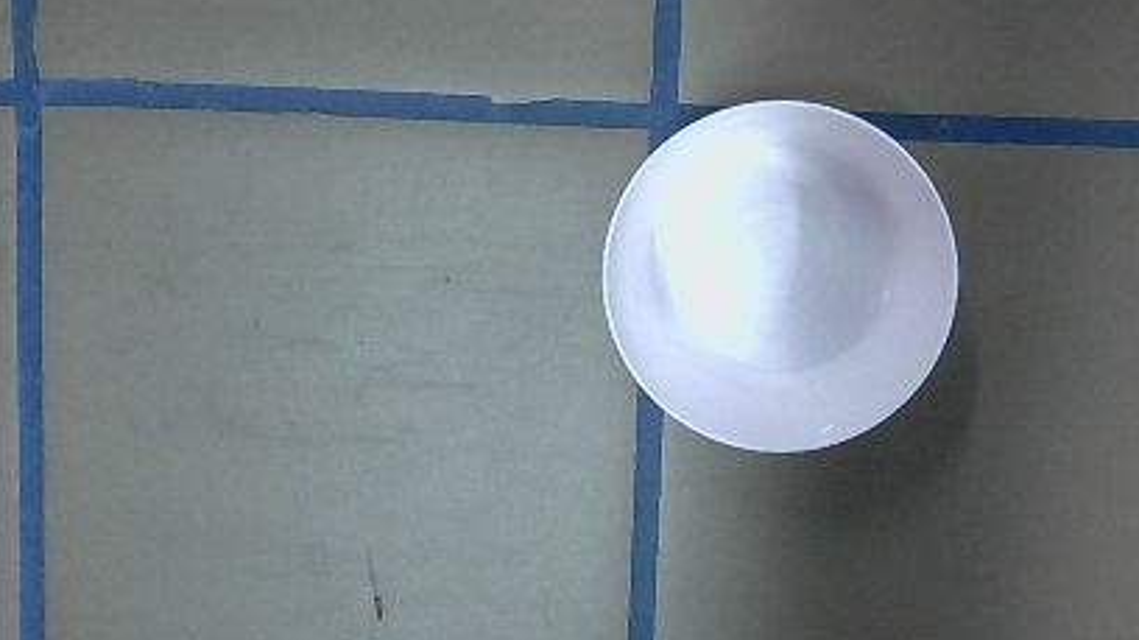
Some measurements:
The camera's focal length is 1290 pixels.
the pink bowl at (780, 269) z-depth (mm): 471
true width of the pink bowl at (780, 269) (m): 0.12
